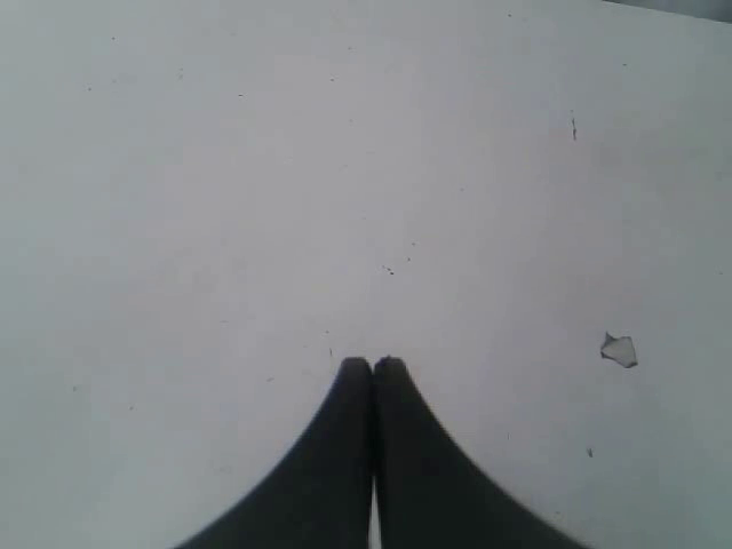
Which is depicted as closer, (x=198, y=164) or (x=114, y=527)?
(x=114, y=527)

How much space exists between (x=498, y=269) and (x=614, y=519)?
147mm

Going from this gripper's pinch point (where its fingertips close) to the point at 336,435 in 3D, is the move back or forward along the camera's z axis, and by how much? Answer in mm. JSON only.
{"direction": "back", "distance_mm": 35}

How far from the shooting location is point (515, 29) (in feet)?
1.796

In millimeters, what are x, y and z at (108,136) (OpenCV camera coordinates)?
(-177, -78, 392)

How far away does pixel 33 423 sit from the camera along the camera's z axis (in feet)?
0.858

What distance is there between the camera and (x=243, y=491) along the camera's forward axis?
25.2 cm

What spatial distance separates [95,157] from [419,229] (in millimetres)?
221

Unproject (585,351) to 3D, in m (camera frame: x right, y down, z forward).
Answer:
(0.123, 0.057, 0.316)

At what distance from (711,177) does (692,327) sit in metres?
0.152

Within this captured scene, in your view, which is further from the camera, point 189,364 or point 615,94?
point 615,94

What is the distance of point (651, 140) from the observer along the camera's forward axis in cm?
45.1

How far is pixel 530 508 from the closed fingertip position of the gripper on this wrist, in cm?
17.9

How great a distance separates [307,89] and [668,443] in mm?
342

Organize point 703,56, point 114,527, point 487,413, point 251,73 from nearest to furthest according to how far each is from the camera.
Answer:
point 114,527
point 487,413
point 251,73
point 703,56

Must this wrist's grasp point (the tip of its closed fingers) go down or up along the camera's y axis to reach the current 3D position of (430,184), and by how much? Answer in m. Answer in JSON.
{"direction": "up", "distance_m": 0.077}

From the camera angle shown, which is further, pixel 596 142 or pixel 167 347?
pixel 596 142

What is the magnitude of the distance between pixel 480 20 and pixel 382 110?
7.36 inches

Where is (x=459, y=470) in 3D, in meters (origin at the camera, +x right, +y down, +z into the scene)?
(0.013, 0.030, 0.076)

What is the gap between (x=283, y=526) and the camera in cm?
6.2

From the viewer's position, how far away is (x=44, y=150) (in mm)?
378

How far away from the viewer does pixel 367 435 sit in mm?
87

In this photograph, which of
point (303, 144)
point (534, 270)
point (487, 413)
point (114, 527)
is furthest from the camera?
point (303, 144)

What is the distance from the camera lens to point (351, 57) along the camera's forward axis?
486 millimetres

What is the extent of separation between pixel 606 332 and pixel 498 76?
0.258 m

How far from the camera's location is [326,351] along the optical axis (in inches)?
11.82

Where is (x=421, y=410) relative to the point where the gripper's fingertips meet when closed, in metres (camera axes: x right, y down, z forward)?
(0.008, -0.005, -0.026)
